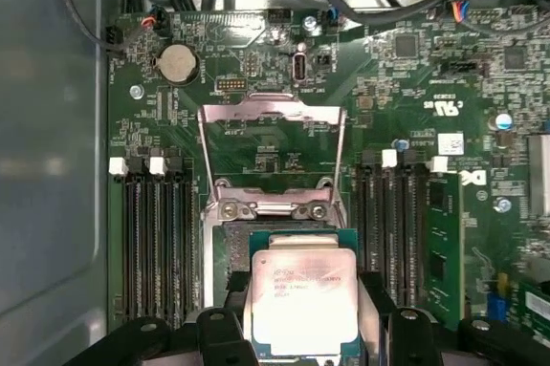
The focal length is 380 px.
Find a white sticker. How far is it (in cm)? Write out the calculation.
Pixel: (451, 143)
Opposite edges: (438, 144), (463, 144)
Size in pixels = 463 − 438 = 25 px
Actual size ≈ 1.3 cm
Depth = focal length × actual size / size in pixels = 380 × 1.3 / 25 = 19.8 cm
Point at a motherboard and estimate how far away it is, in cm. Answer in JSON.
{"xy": [449, 107], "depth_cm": 20.1}
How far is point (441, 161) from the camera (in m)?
0.180
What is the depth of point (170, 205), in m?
0.201
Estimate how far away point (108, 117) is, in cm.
20.7
